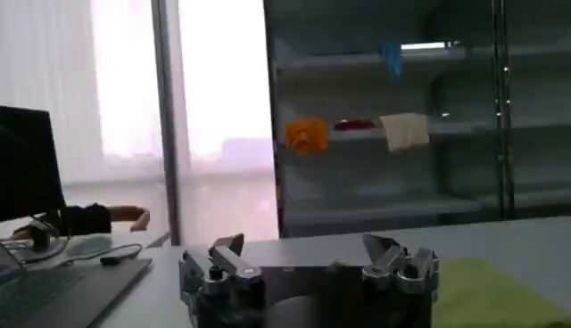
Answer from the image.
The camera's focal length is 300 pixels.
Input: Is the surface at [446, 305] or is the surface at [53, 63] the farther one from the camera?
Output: The surface at [53, 63].
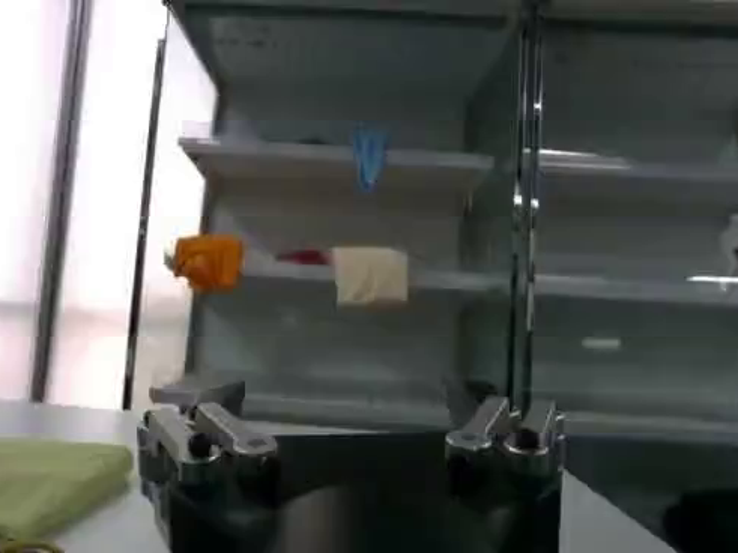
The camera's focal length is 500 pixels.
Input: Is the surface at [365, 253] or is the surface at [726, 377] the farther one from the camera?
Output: The surface at [726, 377].
